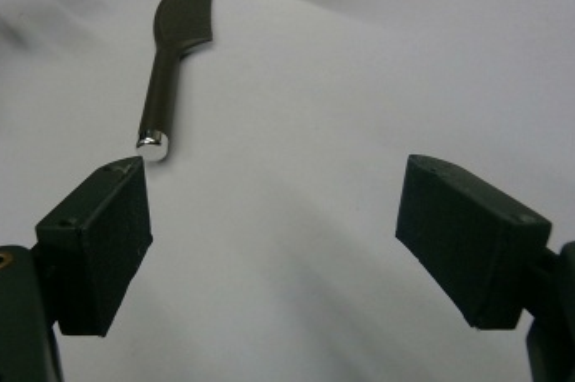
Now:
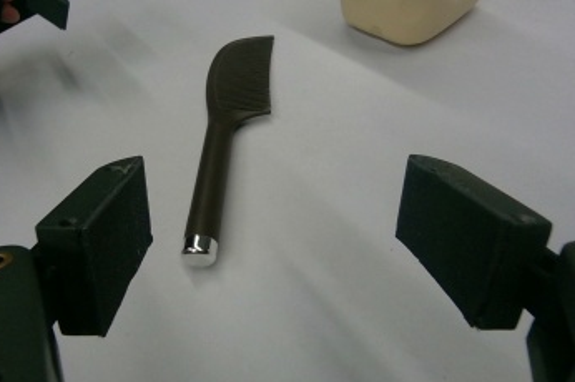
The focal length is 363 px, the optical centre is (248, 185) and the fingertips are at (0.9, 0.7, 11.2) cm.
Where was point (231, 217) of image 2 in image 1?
[180, 122]
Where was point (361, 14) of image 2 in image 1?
out of view
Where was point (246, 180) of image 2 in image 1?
[193, 94]
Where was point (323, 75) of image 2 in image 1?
[259, 7]
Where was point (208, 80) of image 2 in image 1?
[155, 20]
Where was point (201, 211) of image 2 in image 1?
[152, 111]
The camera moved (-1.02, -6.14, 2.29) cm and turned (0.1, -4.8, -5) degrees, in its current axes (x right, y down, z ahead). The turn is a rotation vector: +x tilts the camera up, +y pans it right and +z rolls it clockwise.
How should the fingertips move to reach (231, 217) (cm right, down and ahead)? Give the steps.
In image 1: (180, 122)
Lens distortion: small
Without the rotation = (180, 122) rotated by (-0.1, 4.8, 5) degrees = (217, 119)
Parallax in y = 119 - 217 = -98 px
Pixels from centre = 119 - 185 = -66 px
Depth = (focal length * move down - pixels from centre * move ahead) / parallax = (363 * (-6.14) - (-66) * 2.29) / (-98) = (-2228.82 - (-151.14)) / (-98) = -2077.68 / (-98) = 21.2 cm
Right of the camera = (x - centre x) * depth / focal length = (231 - 248) * 21.2 / 363 = -1.0 cm
Down from the camera = (y - centre y) * depth / focal length = (217 - 185) * 21.2 / 363 = 1.9 cm
Offset = (right, down, depth) - fingertips = (-1.0, 1.9, 21.2) - (0.9, 0.7, 11.2) = (-1.9, 1.2, 10.0) cm
Between the fingers? no
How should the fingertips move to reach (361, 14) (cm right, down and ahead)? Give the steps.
In image 1: out of view, so can't triangulate
Depth by eye ≈ 27.1 cm
Right of the camera = (x - centre x) * depth / focal length = (361 - 248) * 27.1 / 363 = 8.4 cm
Down from the camera = (y - centre y) * depth / focal length = (14 - 185) * 27.1 / 363 = -12.8 cm
Offset = (right, down, depth) - fingertips = (8.4, -12.8, 27.1) - (0.9, 0.7, 11.2) = (7.5, -13.5, 15.9) cm
Between the fingers? no
